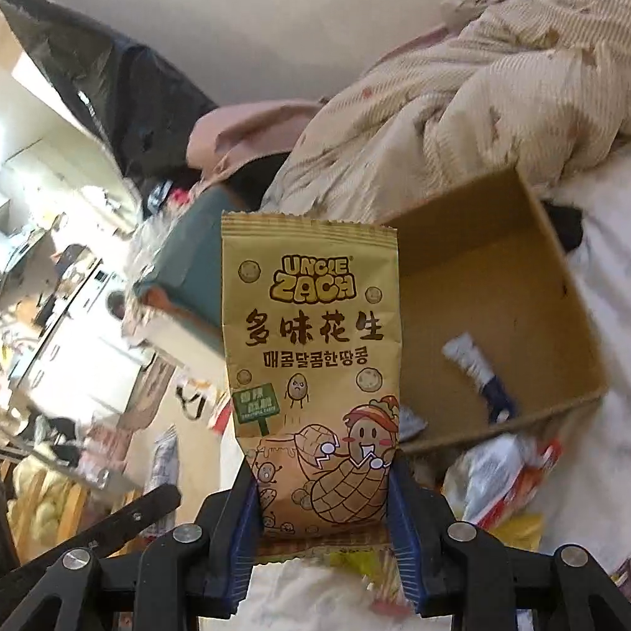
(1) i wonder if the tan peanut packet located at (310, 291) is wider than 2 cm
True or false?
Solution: True
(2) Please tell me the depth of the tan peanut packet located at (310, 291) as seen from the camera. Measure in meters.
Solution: 0.099
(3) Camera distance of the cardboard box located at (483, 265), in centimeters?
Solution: 34.4
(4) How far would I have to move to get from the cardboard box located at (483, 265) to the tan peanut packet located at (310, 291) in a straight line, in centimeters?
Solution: 30.2
